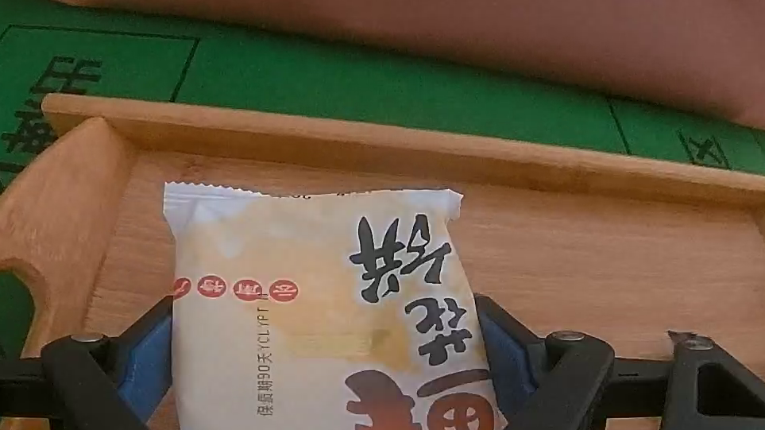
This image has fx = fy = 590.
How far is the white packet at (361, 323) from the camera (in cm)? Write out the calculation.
Real span: about 7.0 cm
Endpoints: (172, 335), (477, 316)
Apparent span = sqrt((477 - 172)^2 + (335 - 316)^2) = 306 px
Distance from the camera = focal length * real span / apparent span = 590 * 7.0 / 306 = 13.5 cm
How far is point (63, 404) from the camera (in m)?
0.075
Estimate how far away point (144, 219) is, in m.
0.208
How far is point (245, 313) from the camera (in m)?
0.134
